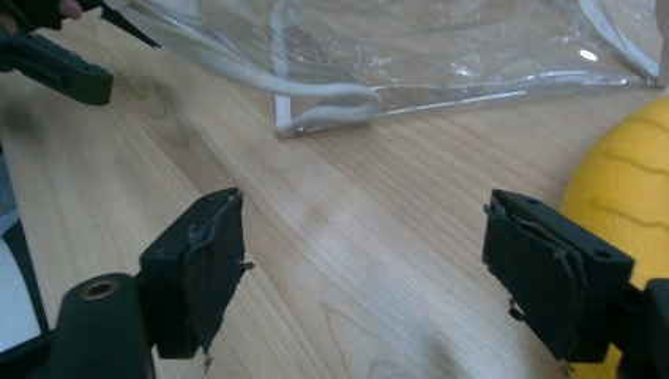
**Question:** What depth does the camera see the surface at (x=507, y=161) at?
a. 4.1 cm
b. 40.6 cm
c. 19.0 cm
d. 8.8 cm
**Answer:** c.

**Question:** Along the viewing direction, how far away is the surface at (x=313, y=112)?
a. 20.7 cm
b. 9.5 cm
**Answer:** a.

**Question:** how far away is the surface at (x=190, y=176) from the camera in this shot
a. 9.8 cm
b. 20.7 cm
c. 4.6 cm
**Answer:** b.

**Question:** Where along the depth axis is the surface at (x=417, y=81), counting from the camera?
a. 90.6 cm
b. 12.4 cm
c. 46.6 cm
d. 24.0 cm
**Answer:** d.

**Question:** Please tell me the depth of the surface at (x=87, y=174) as seen from the camera.
a. 21.7 cm
b. 13.4 cm
c. 8.3 cm
d. 5.1 cm
**Answer:** a.

**Question:** How far is the surface at (x=377, y=76) from me, looking through this camera?
a. 24.6 cm
b. 35.4 cm
c. 51.1 cm
**Answer:** a.

**Question:** The surface at (x=171, y=54): less than 70 cm from camera?
a. No
b. Yes
**Answer:** b.

**Question:** Tell me the distance between the surface at (x=87, y=174) and the surface at (x=313, y=112).
a. 23.8 cm
b. 14.9 cm
c. 9.3 cm
d. 5.9 cm
**Answer:** b.

